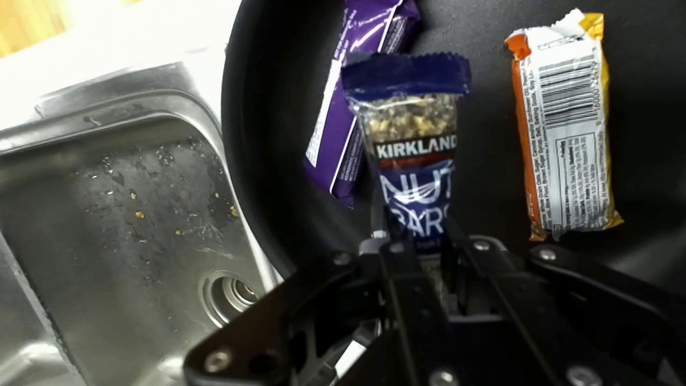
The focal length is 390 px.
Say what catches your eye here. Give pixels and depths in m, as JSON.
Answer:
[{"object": "purple wrapped bar", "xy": [343, 139], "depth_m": 0.239}, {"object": "blue-ended Kirkland nut bar", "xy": [412, 123], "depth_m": 0.130}]

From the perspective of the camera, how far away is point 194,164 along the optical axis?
1.608 ft

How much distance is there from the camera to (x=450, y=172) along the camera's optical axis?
13.8 cm

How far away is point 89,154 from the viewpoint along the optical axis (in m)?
0.52

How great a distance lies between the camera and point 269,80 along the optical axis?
234 mm

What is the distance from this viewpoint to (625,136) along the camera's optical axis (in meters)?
0.21

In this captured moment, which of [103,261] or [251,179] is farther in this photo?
[103,261]

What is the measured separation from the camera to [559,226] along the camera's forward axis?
8.32 inches

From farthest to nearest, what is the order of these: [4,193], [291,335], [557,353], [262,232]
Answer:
1. [4,193]
2. [262,232]
3. [291,335]
4. [557,353]

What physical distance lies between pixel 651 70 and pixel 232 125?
0.22 meters

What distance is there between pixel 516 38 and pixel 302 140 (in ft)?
0.45

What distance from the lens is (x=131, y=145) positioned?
50.8cm

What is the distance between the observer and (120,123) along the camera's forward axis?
342 millimetres

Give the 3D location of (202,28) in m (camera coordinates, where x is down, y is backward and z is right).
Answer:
(-0.117, -0.279, -0.102)

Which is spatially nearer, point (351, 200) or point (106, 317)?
point (351, 200)

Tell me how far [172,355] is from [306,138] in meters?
0.54

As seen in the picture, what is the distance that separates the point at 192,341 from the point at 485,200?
540 mm

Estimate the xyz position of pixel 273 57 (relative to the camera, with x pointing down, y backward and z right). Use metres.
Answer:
(-0.078, -0.227, -0.042)
